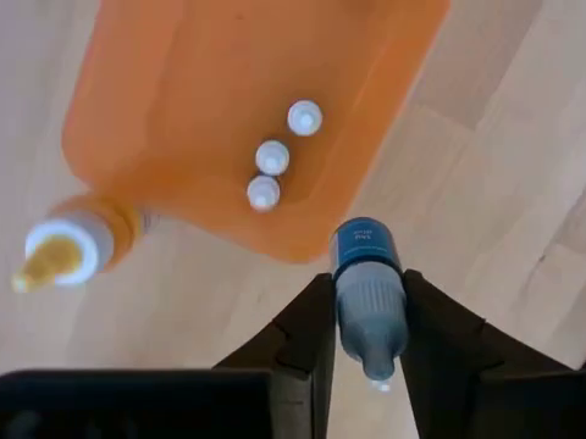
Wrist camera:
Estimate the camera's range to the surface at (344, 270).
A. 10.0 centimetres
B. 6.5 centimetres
A
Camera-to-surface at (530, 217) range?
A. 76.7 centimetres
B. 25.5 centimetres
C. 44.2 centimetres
B
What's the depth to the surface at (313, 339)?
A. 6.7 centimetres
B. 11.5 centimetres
A
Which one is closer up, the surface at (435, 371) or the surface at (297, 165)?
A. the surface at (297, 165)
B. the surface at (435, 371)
B
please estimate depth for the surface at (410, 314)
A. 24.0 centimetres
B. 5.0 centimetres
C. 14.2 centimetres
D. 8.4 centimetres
D
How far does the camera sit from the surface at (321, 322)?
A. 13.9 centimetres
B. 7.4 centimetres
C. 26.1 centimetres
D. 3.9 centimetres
B
